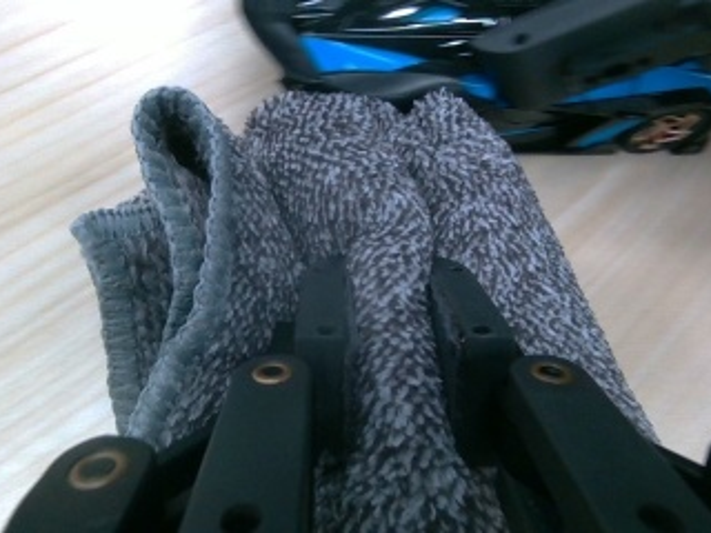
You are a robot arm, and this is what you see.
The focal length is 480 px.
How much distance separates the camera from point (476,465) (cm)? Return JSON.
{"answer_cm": 7.2}
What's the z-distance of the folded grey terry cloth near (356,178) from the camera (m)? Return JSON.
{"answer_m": 0.087}
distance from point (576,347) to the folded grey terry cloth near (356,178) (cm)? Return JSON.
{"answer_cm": 4.8}
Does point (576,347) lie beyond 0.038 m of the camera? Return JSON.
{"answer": true}
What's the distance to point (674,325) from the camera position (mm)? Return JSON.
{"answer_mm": 137}
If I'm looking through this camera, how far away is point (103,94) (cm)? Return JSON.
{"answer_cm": 13.7}
